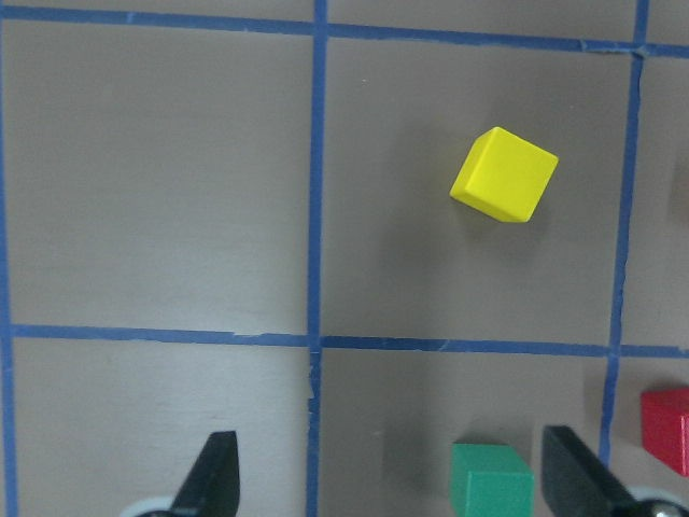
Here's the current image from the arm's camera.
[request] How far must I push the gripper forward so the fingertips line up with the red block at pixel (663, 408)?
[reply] 21.4 cm
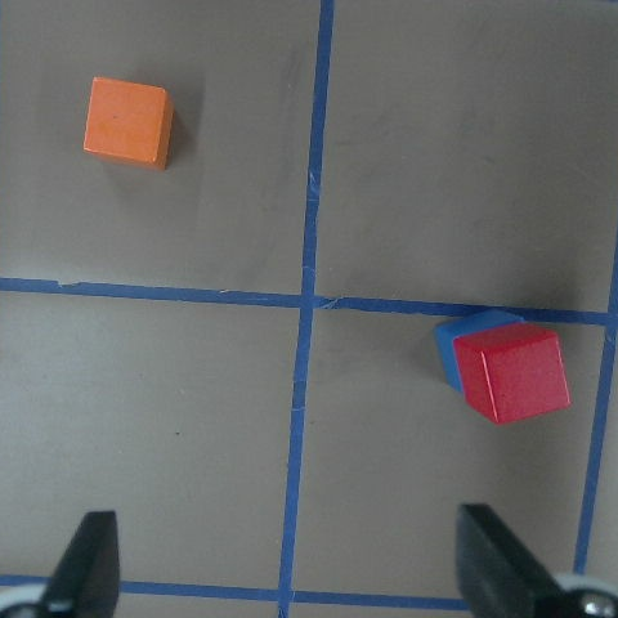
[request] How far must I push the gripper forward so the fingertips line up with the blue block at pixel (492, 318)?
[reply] 27.5 cm
